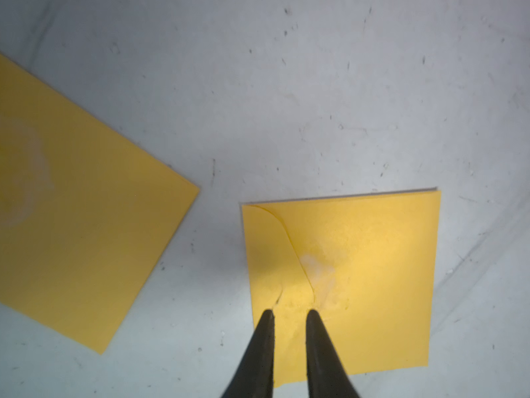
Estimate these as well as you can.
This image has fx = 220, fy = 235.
The TCP must translate sideways to align with the yellow paper envelope at (84, 206), by 10.7 cm left.
For the fingertips to be even with the yellow paper envelope at (84, 206), the arm must advance 3.8 cm.
